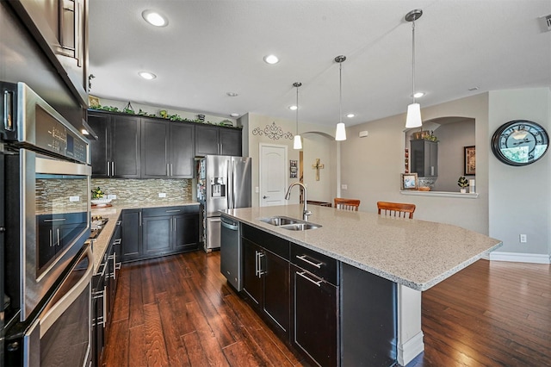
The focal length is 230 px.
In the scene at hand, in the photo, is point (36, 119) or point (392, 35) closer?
point (36, 119)

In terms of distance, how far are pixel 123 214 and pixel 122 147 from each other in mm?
1119

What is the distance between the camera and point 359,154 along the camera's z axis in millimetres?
5688

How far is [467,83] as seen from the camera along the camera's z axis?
333cm

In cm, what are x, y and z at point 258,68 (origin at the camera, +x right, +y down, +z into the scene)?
(-21, -141, 285)

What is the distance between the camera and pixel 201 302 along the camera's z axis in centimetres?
245

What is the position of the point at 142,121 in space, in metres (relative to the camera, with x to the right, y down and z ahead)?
(-2.25, -1.04, 3.95)

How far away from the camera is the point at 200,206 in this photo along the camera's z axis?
14.0 ft

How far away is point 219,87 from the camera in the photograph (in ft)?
11.2

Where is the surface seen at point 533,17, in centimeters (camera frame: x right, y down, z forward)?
(221, -142, 200)

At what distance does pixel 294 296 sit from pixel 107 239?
60.1 inches

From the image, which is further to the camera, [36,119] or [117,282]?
[117,282]

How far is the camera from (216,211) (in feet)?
13.8

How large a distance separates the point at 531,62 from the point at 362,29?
2314 millimetres

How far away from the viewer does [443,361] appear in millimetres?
1648

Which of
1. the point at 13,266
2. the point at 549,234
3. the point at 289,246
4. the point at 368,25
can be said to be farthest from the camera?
the point at 549,234

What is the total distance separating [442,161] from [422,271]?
241 inches

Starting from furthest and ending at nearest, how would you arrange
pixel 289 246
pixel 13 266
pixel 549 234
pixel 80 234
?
pixel 549 234 > pixel 289 246 > pixel 80 234 > pixel 13 266

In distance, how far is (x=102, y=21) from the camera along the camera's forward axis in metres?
1.98

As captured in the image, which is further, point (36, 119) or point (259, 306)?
point (259, 306)

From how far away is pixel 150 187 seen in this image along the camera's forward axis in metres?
4.32

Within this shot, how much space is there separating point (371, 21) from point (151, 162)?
3746 millimetres

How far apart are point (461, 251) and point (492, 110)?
371 cm
